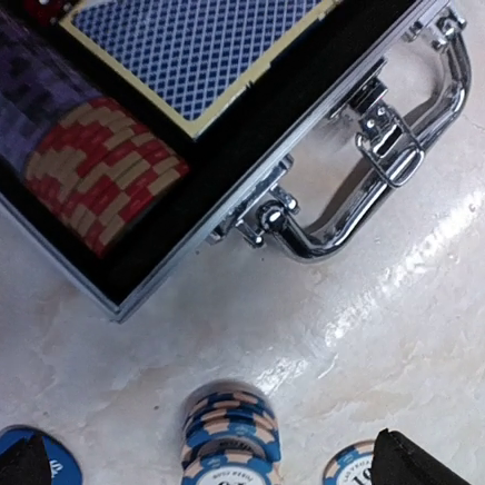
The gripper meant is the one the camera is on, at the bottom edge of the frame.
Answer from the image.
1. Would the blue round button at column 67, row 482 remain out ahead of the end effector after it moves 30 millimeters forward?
Yes.
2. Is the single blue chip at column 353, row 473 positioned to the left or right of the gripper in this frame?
right
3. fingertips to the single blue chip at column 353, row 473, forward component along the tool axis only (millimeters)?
37
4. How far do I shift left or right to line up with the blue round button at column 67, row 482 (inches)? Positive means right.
-2.7
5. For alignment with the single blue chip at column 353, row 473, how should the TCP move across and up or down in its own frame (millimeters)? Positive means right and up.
(69, -69)
